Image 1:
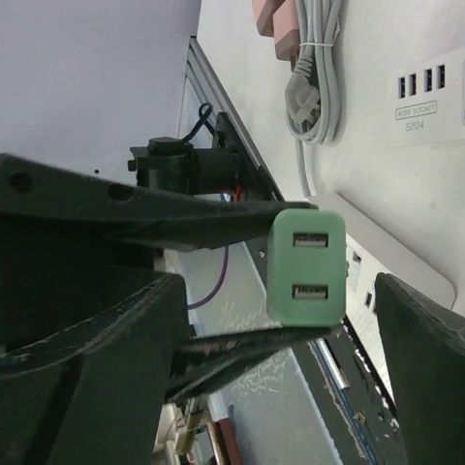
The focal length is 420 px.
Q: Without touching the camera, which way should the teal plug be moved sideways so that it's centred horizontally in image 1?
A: left
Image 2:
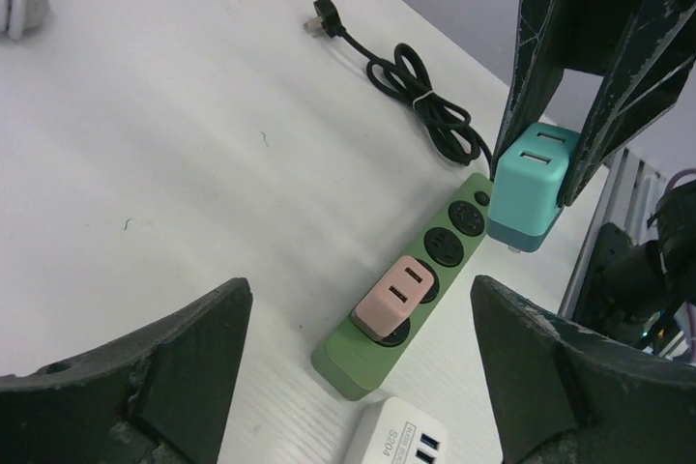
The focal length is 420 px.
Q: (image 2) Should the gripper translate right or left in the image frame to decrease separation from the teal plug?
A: right
